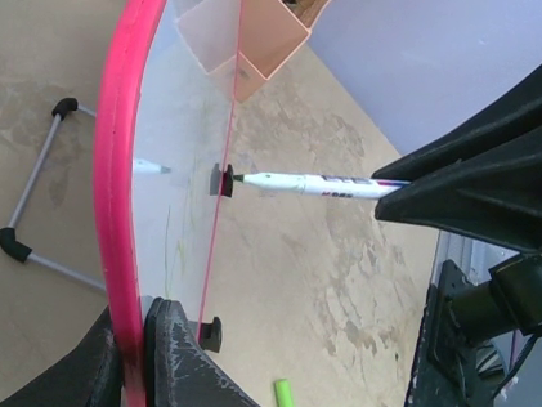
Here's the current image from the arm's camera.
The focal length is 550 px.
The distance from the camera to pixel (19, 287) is 12.7 inches.
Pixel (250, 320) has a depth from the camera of 18.4 inches.
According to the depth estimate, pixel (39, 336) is 12.5 inches from the camera.
